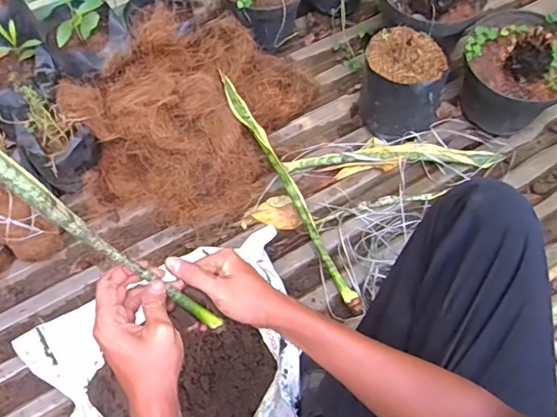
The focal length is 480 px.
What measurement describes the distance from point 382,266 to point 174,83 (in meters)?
0.521

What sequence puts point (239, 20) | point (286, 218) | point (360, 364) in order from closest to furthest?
point (360, 364)
point (286, 218)
point (239, 20)

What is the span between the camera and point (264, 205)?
3.000ft

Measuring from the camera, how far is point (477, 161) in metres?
0.958

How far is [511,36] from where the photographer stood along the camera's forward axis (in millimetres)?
929

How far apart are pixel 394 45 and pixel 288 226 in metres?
0.391

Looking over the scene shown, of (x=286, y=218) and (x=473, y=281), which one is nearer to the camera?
(x=473, y=281)

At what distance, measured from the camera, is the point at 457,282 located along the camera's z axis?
503 millimetres

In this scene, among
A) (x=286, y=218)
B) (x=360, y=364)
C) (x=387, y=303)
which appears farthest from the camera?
(x=286, y=218)

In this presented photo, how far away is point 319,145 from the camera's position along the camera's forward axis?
3.184ft

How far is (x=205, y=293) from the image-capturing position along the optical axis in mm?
495

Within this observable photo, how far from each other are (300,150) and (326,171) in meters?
0.073

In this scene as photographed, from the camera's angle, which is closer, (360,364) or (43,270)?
(360,364)

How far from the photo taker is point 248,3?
97.7 cm

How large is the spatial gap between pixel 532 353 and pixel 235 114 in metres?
0.661

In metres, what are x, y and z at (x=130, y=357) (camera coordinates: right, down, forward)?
(-0.134, 0.135, 0.428)

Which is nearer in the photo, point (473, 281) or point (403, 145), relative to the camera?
point (473, 281)

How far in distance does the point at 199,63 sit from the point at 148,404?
713 millimetres

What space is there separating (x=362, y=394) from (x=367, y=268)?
388 millimetres

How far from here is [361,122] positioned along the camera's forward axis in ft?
3.313

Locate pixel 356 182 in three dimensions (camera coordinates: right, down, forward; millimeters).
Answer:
(158, -50, 957)

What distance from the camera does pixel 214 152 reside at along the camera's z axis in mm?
901

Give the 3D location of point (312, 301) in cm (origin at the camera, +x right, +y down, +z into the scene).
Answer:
(6.1, 16.6, 83.3)
